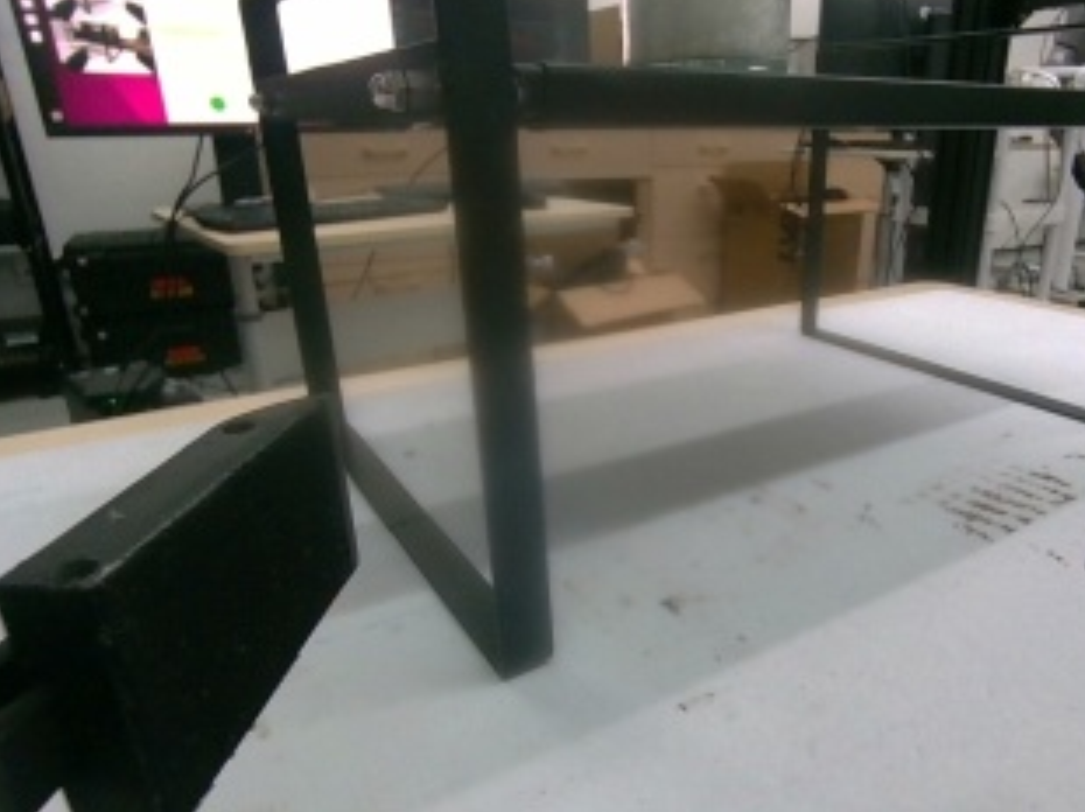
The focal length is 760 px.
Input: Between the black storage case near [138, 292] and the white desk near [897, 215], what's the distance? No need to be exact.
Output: 250 centimeters
